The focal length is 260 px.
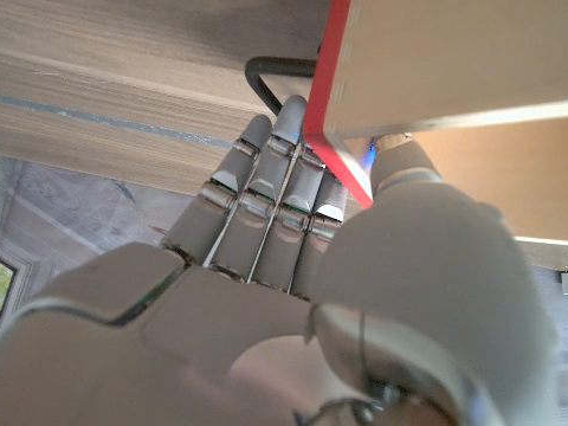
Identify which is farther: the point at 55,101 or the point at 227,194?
the point at 55,101

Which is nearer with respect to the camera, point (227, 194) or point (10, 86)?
point (227, 194)

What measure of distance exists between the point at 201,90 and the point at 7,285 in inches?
22.97

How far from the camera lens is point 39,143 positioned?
1.444 ft

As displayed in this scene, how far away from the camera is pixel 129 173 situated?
49.7 cm

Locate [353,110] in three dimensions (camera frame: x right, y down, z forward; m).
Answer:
(0.021, -0.028, 0.079)

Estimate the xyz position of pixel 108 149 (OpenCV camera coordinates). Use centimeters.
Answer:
(-27.3, -9.0, 40.9)

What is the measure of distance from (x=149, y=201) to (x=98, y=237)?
11.5 centimetres

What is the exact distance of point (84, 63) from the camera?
23.1 centimetres

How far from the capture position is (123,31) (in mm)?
192

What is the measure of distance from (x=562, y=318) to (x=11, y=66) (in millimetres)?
995

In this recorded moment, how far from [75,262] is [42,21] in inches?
17.67

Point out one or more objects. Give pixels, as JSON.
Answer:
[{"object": "drawer", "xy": [468, 59]}]

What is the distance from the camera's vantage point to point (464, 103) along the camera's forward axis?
64 millimetres

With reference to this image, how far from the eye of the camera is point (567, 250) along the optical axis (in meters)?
0.45

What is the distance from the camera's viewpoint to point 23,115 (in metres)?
0.35

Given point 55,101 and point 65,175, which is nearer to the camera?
point 55,101

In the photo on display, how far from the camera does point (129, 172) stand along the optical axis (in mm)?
490
